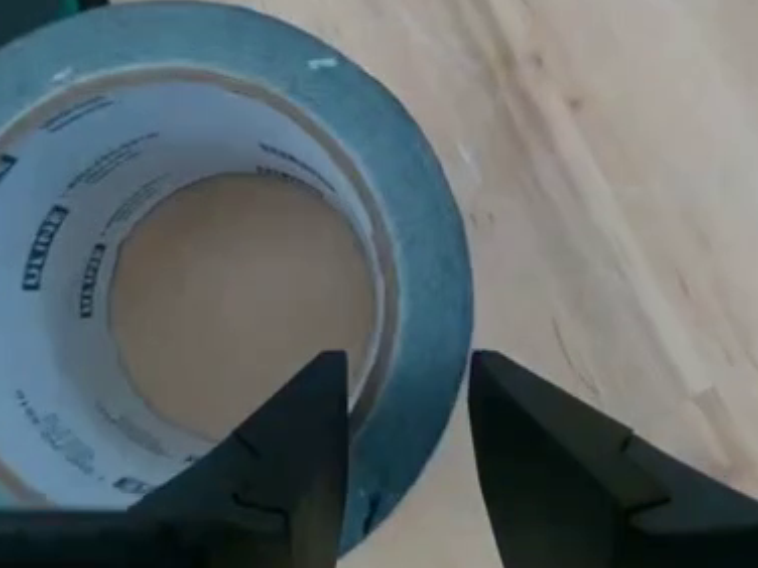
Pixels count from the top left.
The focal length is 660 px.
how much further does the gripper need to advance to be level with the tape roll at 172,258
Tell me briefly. Approximately 7.7 centimeters.
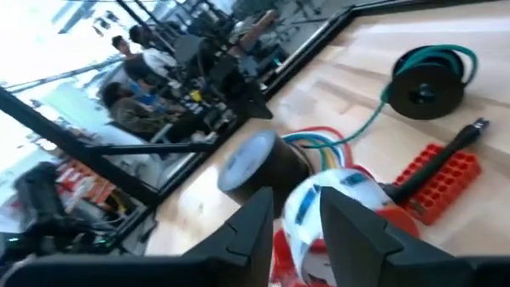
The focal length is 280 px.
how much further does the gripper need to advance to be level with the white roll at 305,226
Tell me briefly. Approximately 5.3 centimeters.
